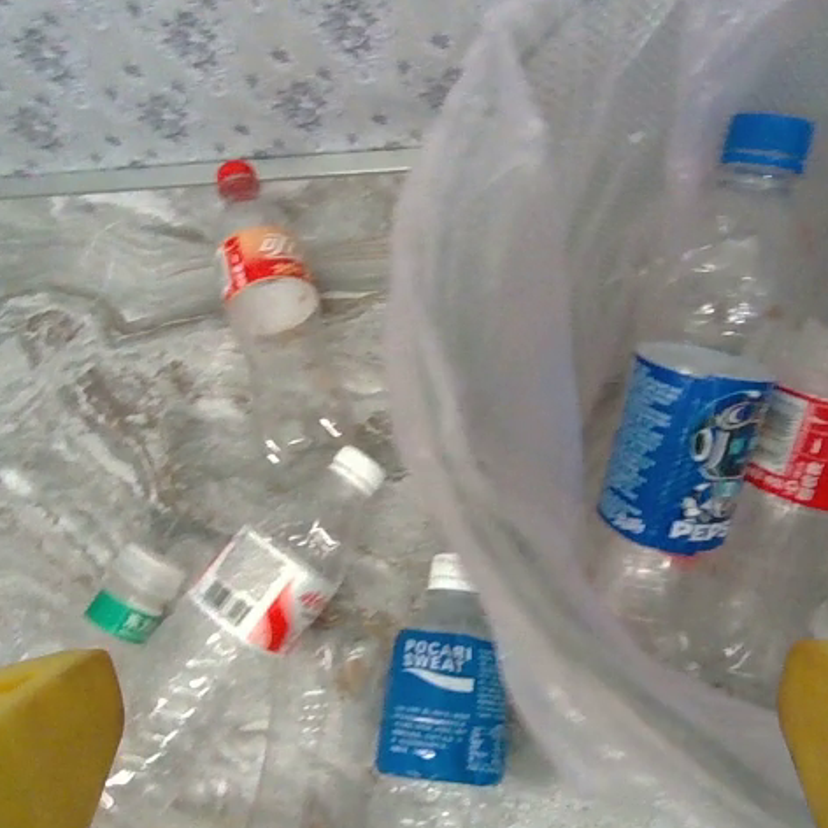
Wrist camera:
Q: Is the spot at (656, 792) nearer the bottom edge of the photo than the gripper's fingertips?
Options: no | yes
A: yes
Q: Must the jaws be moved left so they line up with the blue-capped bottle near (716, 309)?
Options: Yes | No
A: No
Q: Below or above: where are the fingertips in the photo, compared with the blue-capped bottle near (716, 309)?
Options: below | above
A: below
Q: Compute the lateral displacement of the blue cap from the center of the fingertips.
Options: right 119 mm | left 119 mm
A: right 119 mm
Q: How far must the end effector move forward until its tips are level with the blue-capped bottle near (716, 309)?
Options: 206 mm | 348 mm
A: 206 mm
